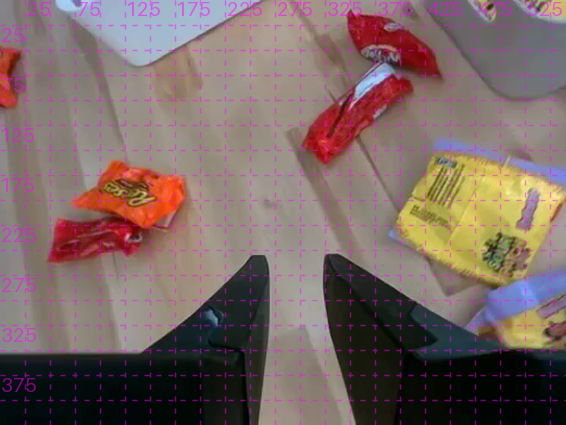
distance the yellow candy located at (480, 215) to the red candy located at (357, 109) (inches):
4.1
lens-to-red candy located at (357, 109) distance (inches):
10.5
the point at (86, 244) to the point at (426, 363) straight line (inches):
11.6
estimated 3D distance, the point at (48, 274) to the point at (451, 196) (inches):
12.4
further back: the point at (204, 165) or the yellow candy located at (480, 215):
point at (204, 165)
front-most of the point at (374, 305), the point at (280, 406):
point at (374, 305)
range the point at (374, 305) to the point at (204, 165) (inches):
9.8
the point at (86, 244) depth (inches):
11.6
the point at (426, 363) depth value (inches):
2.2
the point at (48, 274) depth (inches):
12.4
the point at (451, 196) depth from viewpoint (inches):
9.1
